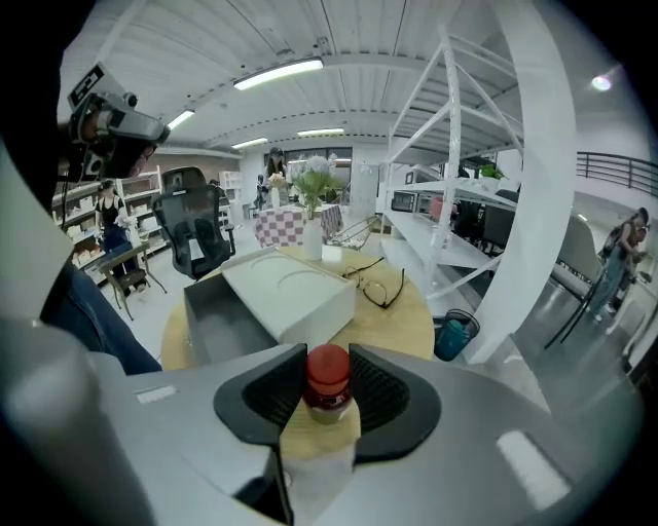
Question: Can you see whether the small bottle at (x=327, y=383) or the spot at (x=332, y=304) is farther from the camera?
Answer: The spot at (x=332, y=304)

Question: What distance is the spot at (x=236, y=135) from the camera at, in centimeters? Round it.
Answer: Approx. 324 cm

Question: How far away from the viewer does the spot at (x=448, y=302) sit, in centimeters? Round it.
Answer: Approx. 107 cm

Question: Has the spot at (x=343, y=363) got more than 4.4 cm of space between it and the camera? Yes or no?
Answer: Yes

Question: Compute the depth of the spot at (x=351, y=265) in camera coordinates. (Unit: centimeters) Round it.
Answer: Approx. 46 cm

